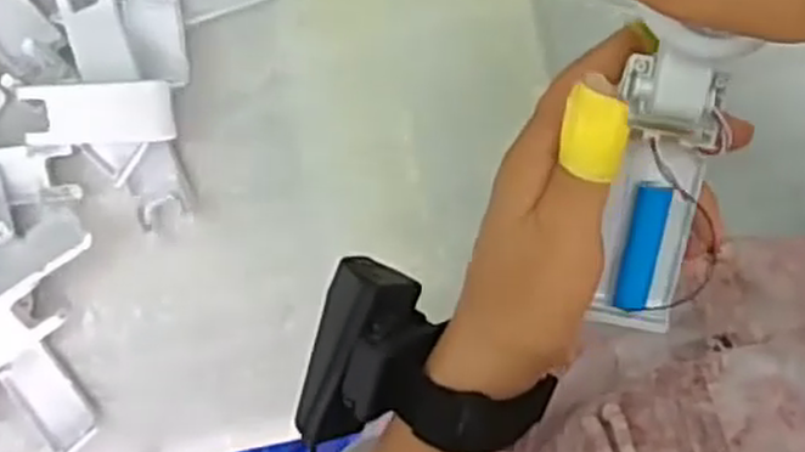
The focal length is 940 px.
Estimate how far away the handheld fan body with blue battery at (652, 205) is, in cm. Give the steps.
Edges: (681, 53), (646, 330)
True size ≈ 10.6 cm
Apparent size = √((681 - 646)² + (330 - 53)²) = 279 px
Depth = focal length · true size / apparent size = 940 · 10.6 / 279 = 35.7 cm
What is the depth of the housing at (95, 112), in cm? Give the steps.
Edges: (15, 96), (171, 90)
True size ≈ 10.1 cm
Apparent size = √((171 - 15)² + (96 - 90)²) = 156 px
Depth = focal length · true size / apparent size = 940 · 10.1 / 156 = 60.9 cm
